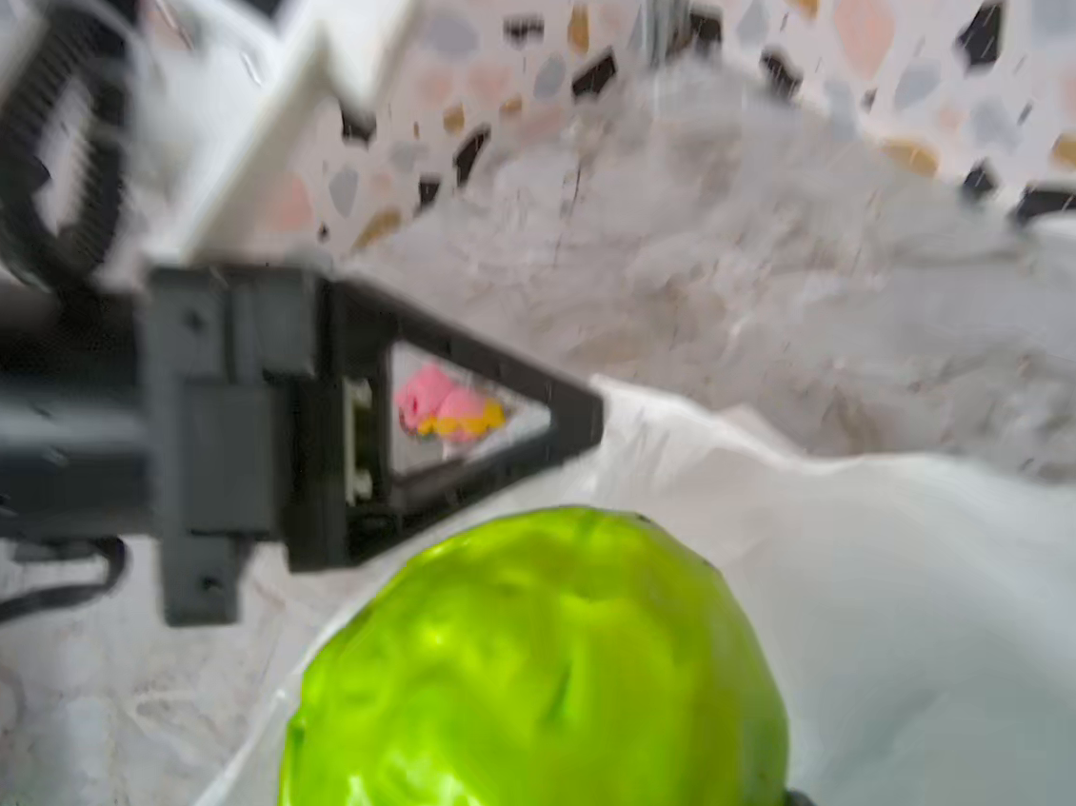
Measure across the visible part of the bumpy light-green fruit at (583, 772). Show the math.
Real size ~ 6.5 cm
Edges: (280, 772), (787, 772)
Apparent size = 787 - 280 = 507 px
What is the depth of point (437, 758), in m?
0.07
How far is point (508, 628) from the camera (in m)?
0.07
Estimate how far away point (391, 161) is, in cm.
57.9
